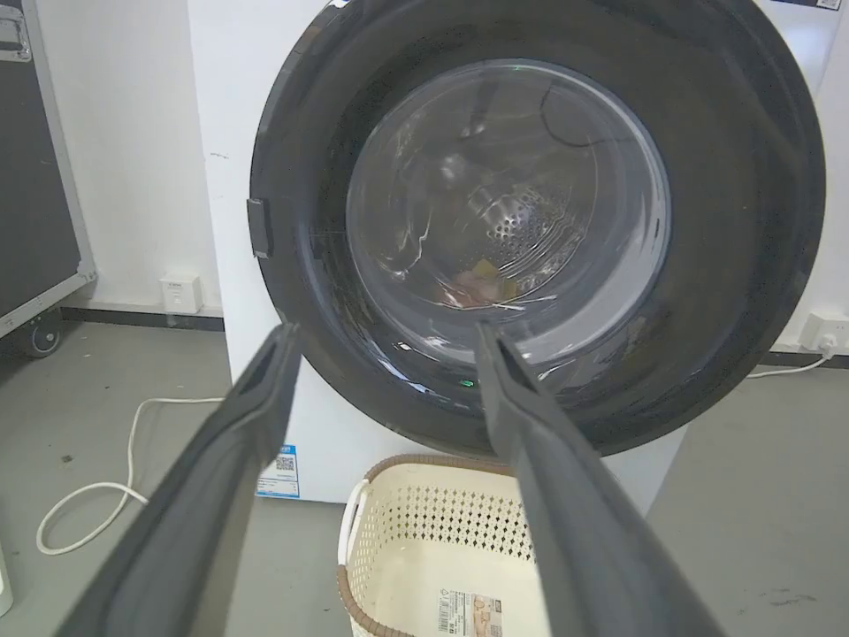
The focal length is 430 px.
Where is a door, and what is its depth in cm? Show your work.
Pixel: (738, 221)
Edge pixels: (249, 227), (822, 227)
Size in the image = 822 - 249 = 573 px
Real size: about 50.8 cm
Depth = focal length * real size / size in the image = 430 * 50.8 / 573 = 38.1 cm
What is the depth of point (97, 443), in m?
0.812
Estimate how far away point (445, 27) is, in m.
0.369
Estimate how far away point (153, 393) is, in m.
0.953
